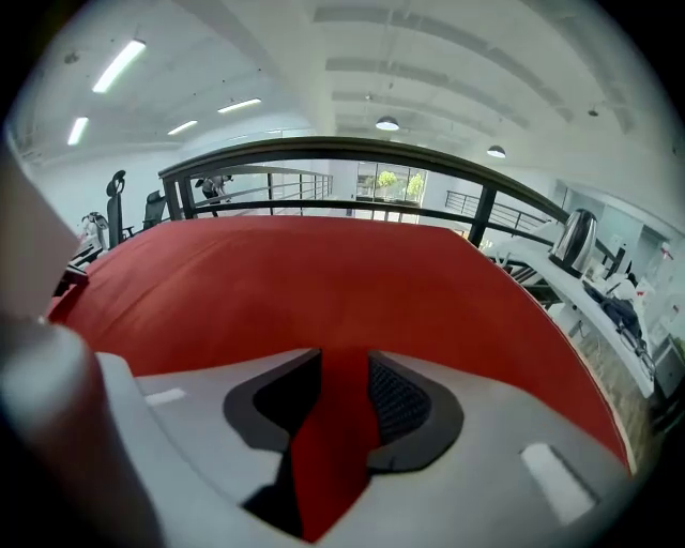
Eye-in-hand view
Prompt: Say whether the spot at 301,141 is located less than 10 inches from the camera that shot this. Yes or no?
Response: no

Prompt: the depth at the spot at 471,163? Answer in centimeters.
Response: 45.9 centimeters

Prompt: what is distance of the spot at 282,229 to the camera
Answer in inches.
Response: 14.9 inches

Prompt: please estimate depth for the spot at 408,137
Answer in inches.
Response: 185.7 inches

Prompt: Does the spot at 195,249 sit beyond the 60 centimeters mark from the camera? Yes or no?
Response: no

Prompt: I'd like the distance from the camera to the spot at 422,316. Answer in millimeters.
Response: 164 millimeters

